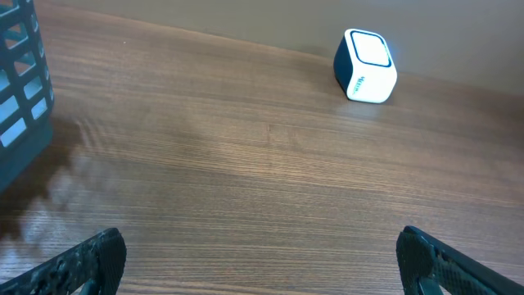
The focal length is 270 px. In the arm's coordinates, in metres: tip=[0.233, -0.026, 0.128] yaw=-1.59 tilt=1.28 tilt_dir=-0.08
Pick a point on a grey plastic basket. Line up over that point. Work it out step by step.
Grey plastic basket: pixel (26, 90)
Where the gripper would land: below the picture
Offset right in the picture ≈ -0.184 m
Offset up in the picture ≈ 0.142 m
Picture right, in the arm's axes = (cos(yaw), sin(yaw)) = (cos(-1.59), sin(-1.59)) = (-0.019, -1.000)
Picture up, in the arm's axes = (-sin(yaw), cos(yaw)) = (1.000, -0.019)
Move = offset right · picture right + offset up · picture up = -0.184 · (-0.019, -1.000) + 0.142 · (1.000, -0.019) = (0.145, 0.181) m
Target = tip + move = (0.233, -0.026) + (0.145, 0.181) = (0.378, 0.155) m
Distance to move = √(0.145² + 0.181²) = 0.232 m
Lined up already (within 0.02 m)? 0.232 ≥ 0.02, so no
